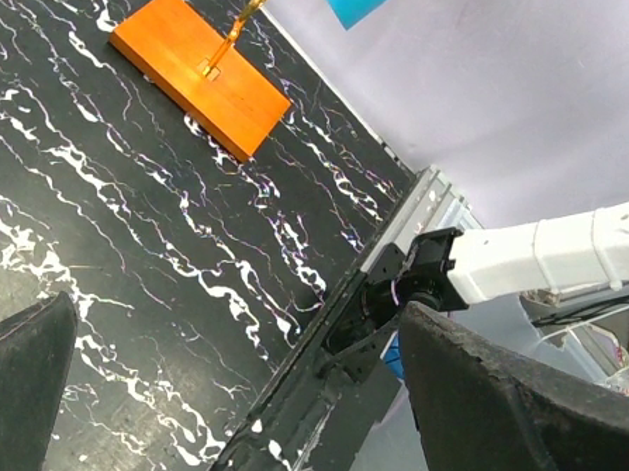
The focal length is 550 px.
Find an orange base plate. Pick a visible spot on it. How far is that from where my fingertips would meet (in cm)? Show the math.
Where the fingertips would meet: pixel (233, 308), depth ≈ 14.9 cm
Orange base plate: pixel (163, 38), depth ≈ 64.9 cm
Forward = object depth - fingertip depth = 64.9 - 14.9 = 50.0 cm
Right of the fingertips ≈ -8.8 cm
Down from the fingertips ≈ -25.5 cm
Distance = √(forward² + right² + down²) = √(50.0² + (-8.8)² + (-25.5)²) = 56.8 cm
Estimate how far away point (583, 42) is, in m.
0.64
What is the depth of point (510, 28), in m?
0.67
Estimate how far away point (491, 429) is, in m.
0.09
